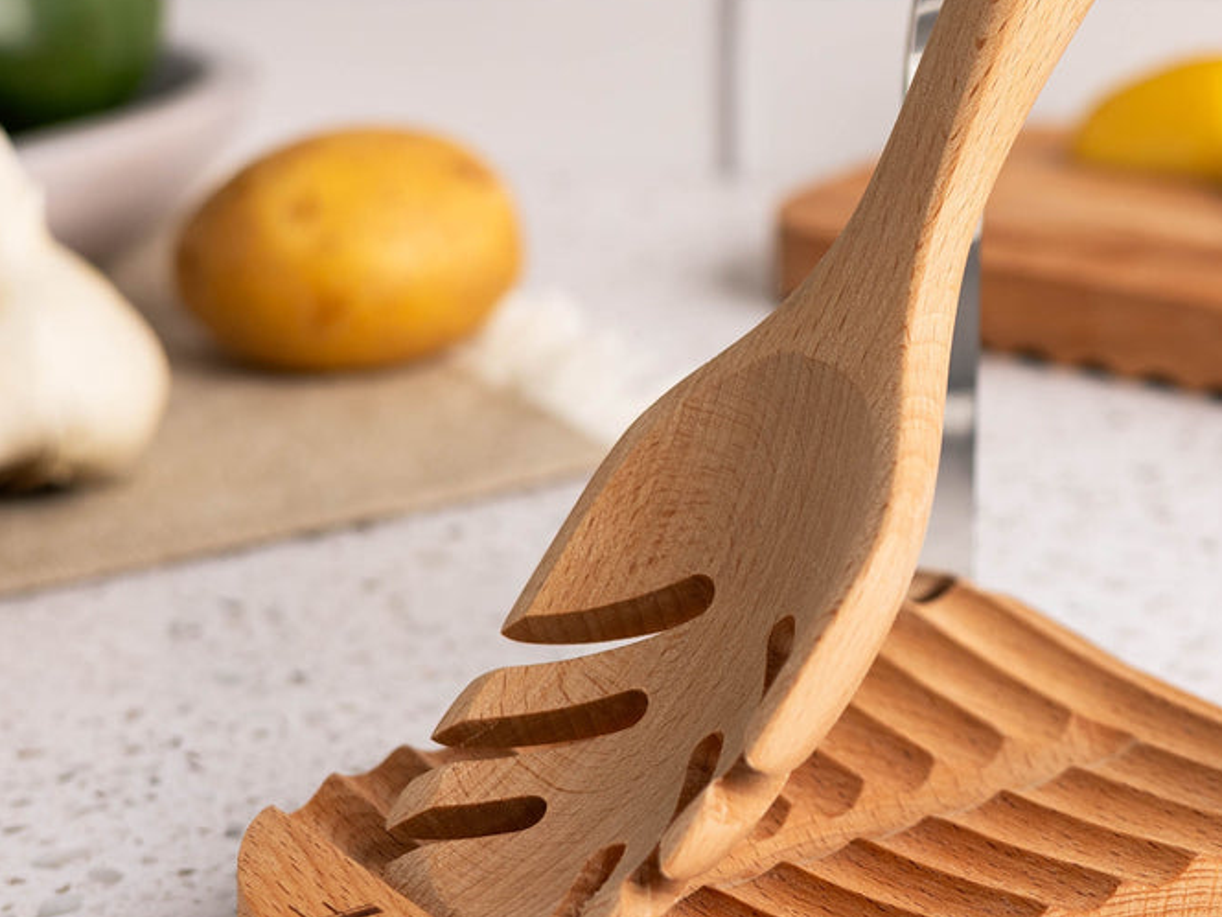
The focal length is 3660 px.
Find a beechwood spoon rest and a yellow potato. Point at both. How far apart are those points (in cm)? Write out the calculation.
Beechwood spoon rest: at (943, 781), depth ≈ 58.5 cm
Yellow potato: at (350, 251), depth ≈ 77.3 cm
Difference in the image plane ≈ 16.3 cm
Depth difference = 77.3 − 58.5 = 18.8 cm
Total distance = √(difference in the image plane² + depth difference²) = √(16.3² + 18.8²) = 24.9 cm
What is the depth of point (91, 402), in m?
0.715
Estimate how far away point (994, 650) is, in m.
0.619
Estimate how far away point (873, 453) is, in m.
0.540
